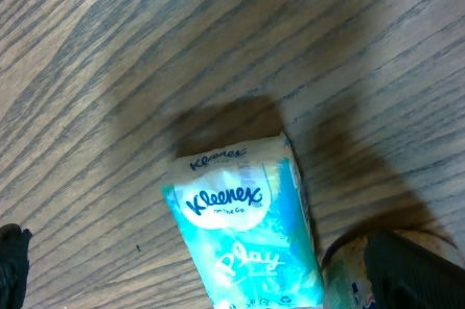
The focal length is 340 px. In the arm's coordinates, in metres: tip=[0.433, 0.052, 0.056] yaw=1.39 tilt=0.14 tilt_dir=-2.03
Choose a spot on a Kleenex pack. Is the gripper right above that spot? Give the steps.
Kleenex pack: at (234, 197)
Going straight down, the gripper lands at: (218, 174)
Error right in the picture ~ 0.007 m
Error up in the picture ~ -0.008 m
Picture right, in the arm's axes = (cos(yaw), sin(yaw)) = (cos(1.39), sin(1.39)) = (0.180, 0.984)
Picture up, in the arm's axes = (-sin(yaw), cos(yaw)) = (-0.984, 0.180)
Move = error right * picture right + error up * picture up = 0.007 * (0.180, 0.984) + (-0.008) * (-0.984, 0.180) = (0.009, 0.005) m
Goal = tip + move = (0.433, 0.052) + (0.009, 0.005) = (0.442, 0.057) m
Distance to move = sqrt(0.009**2 + 0.005**2) = 0.010 m
Lined up (within 0.02 m)? 0.010 < 0.02, so yes
